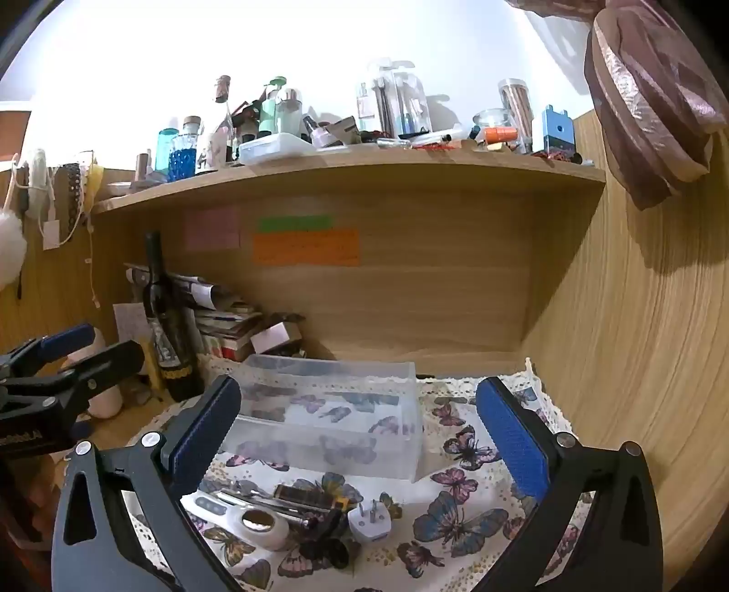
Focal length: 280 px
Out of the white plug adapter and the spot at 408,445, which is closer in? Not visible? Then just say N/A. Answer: the white plug adapter
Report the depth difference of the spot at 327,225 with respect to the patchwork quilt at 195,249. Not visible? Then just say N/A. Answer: N/A
